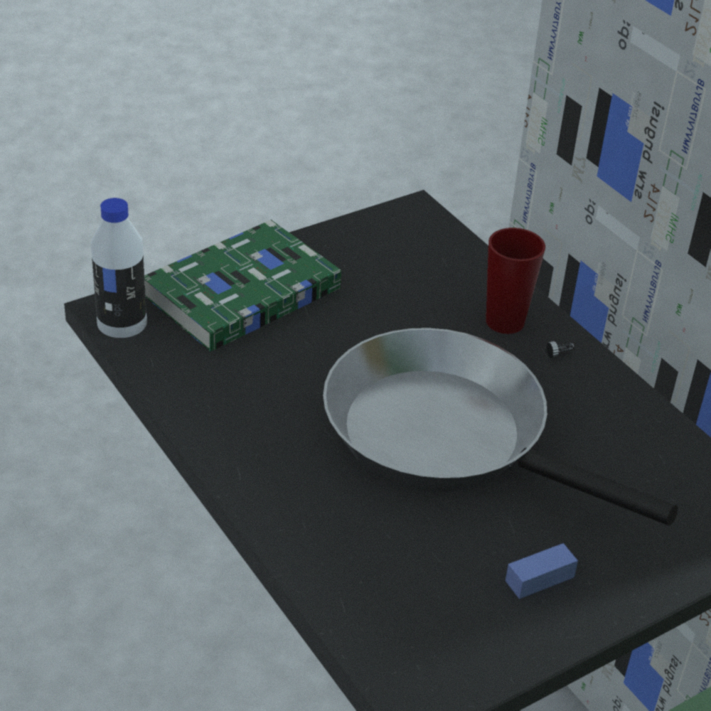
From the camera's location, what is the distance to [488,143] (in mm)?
3659

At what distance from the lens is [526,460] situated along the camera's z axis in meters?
1.455

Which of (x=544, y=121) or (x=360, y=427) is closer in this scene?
(x=360, y=427)

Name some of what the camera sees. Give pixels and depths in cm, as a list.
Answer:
- cup (512,277): 161.5 cm
- pan (453,417): 155.4 cm

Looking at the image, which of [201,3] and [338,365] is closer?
[338,365]

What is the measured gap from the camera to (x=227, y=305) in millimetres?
1648

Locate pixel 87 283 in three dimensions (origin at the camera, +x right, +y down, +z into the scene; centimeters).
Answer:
(-59.0, -15.9, 311.6)

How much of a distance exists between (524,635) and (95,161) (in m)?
2.423

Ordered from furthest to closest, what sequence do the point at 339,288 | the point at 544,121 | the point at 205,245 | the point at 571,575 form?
the point at 205,245 > the point at 544,121 > the point at 339,288 > the point at 571,575

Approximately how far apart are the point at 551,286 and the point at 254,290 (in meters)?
0.534

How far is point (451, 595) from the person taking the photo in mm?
1364

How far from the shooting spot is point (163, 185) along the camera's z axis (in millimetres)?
3430

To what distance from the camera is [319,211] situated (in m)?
3.379

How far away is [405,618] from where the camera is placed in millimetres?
1339

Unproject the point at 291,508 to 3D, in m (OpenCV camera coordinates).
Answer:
(-0.065, 0.156, 1.441)

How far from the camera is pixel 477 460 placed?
59.20 inches

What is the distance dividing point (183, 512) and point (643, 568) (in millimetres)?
1345

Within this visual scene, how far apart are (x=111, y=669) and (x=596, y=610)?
46.74 inches
